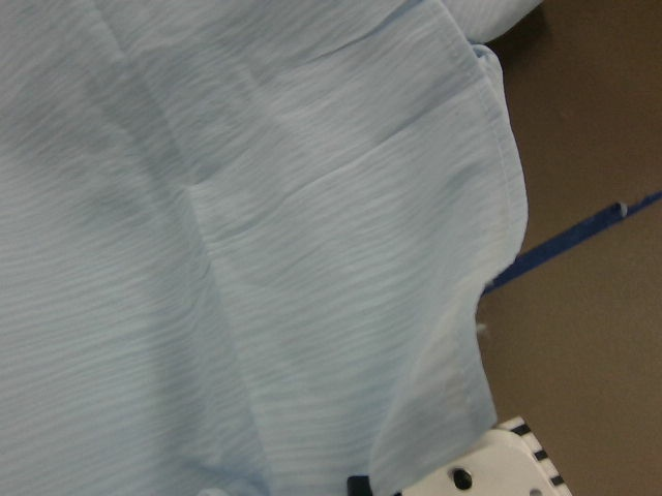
How far away does the spot at pixel (488, 327) sit from the point where this was shot? Tell me briefly.
26.6 centimeters, roughly.
So how far away from us is the spot at pixel (153, 143) in this picture? Tell me briefly.
26.7 centimeters from the camera.
Distance from camera: which is greater, the spot at pixel (404, 296) or the spot at pixel (42, 93)? Answer in a sentence.
My answer is the spot at pixel (42, 93).
Is the camera more than 10 centimeters away from the spot at pixel (442, 128)? True or false?
True.
What is the distance between the camera and the spot at pixel (398, 327)? Tell me briefly.
Depth: 22.0 centimeters.
depth of the spot at pixel (511, 65)
Tell me briefly.
Roughly 23.8 centimeters from the viewpoint.
How far off is the spot at pixel (442, 128) from the spot at pixel (404, 296)? Tell me briefly.
Just about 8.7 centimeters.
